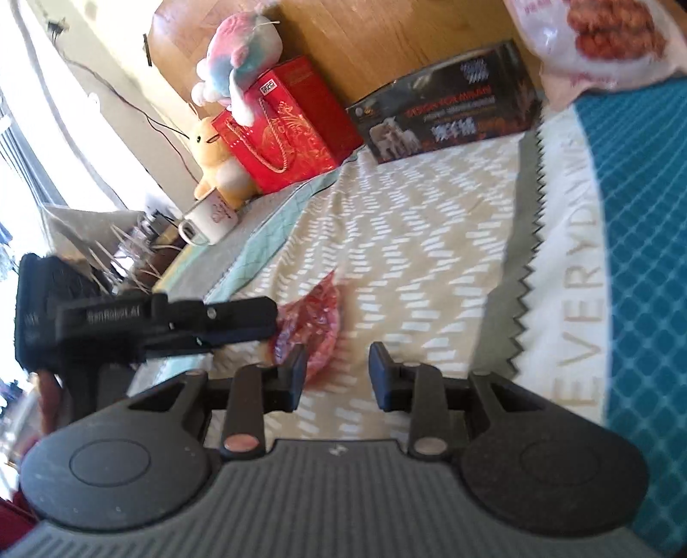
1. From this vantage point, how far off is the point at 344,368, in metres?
Depth: 0.169 metres.
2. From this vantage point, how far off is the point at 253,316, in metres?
Depth: 0.180 metres.
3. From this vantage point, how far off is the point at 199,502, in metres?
Depth: 0.038 metres.
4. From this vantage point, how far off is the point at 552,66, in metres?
Depth: 0.209 metres.
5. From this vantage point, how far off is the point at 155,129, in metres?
Depth: 0.759 metres.
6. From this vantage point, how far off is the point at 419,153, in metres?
Depth: 0.337 metres.
